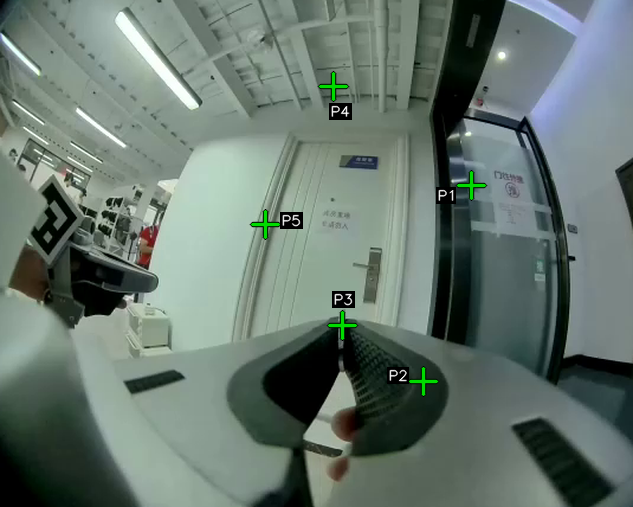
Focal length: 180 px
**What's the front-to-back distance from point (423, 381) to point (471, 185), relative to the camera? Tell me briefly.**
Estimated 30.2 inches.

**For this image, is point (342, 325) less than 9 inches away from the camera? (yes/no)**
Yes.

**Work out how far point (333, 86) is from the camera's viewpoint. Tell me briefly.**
55.5 inches or so.

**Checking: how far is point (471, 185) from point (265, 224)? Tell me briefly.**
Approximately 56.6 inches.

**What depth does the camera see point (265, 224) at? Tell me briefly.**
Roughly 51.4 inches from the viewpoint.

